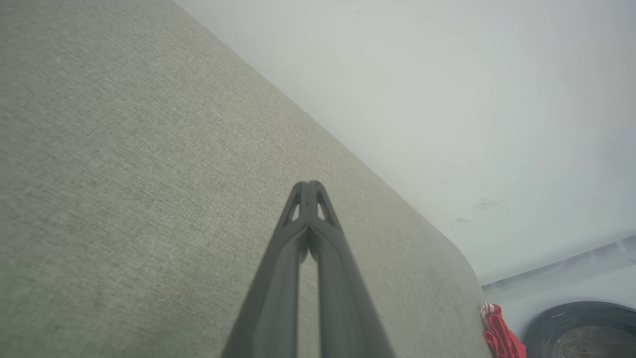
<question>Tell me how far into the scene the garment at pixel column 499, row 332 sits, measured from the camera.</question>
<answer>43.9 cm</answer>
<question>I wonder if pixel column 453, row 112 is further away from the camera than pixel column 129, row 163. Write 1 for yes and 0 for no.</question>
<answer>1</answer>
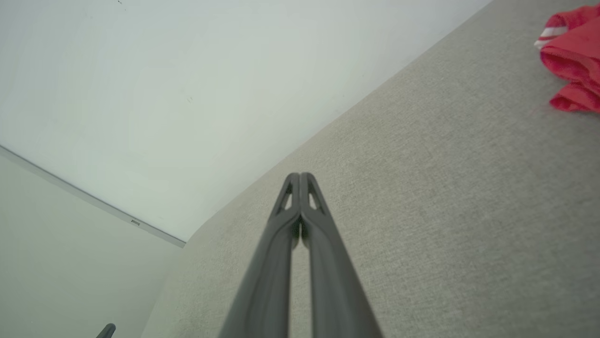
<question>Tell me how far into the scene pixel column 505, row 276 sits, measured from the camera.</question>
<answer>14.1 cm</answer>
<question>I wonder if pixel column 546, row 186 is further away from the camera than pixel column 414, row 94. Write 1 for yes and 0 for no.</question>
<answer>0</answer>
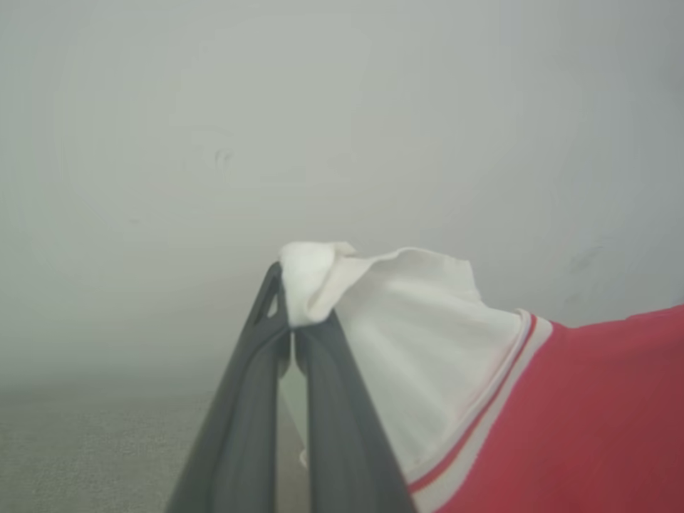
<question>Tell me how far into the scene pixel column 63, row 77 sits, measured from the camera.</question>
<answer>34.4 cm</answer>
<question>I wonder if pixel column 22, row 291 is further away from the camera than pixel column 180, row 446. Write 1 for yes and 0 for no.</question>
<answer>1</answer>
